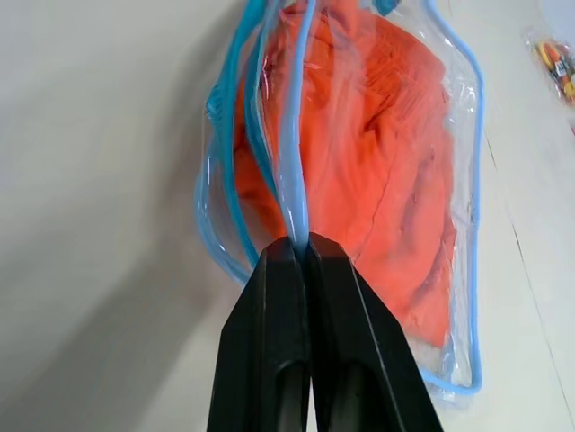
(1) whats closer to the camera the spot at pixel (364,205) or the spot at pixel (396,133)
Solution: the spot at pixel (364,205)
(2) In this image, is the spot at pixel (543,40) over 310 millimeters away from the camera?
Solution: yes
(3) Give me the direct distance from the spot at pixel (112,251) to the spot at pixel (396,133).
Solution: 142 millimeters
